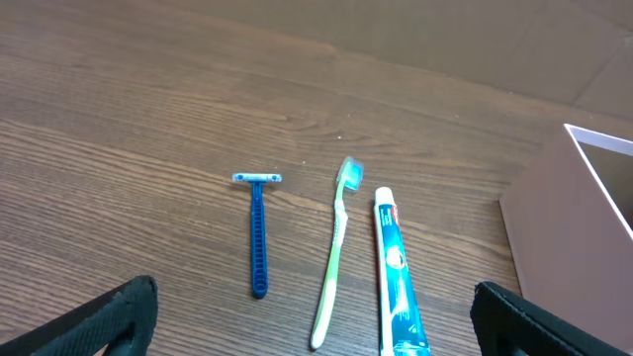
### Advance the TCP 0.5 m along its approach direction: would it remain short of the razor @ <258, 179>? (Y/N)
N.

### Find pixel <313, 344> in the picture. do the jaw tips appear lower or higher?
Higher.

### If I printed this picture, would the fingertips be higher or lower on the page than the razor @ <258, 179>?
Lower.

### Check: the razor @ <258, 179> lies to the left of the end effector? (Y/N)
Y.

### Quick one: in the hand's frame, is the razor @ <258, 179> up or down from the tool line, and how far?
Down 0.057 m.

